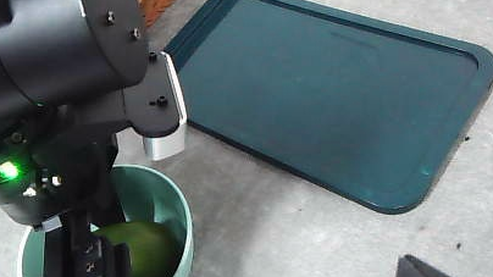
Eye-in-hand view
Prompt: Looking at the picture, would you say the bowl at (182, 219) is left or right of the dark green tray at (331, 95)?
Response: left

Prompt: To get the avocado to the horizontal middle of the wrist-camera image, which way does it need to be moved sideways?
Response: right

Prompt: Does pushing the gripper 0.5 metres ahead make its fingertips overshoot the bowl at (182, 219)? Answer yes or no.
Response: yes

